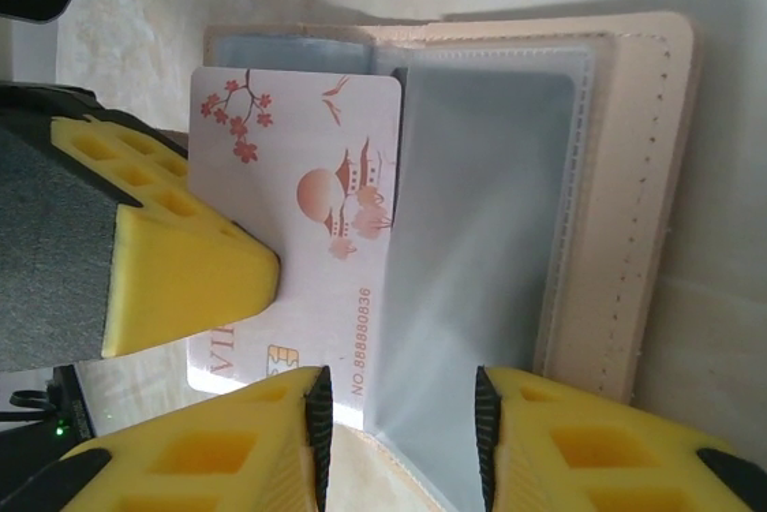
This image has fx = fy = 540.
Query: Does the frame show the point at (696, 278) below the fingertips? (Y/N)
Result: N.
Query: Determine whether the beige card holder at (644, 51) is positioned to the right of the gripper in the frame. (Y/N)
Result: Y.
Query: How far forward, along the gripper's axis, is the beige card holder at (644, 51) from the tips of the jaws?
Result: 0.013 m.
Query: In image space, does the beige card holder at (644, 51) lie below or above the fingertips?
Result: Above.
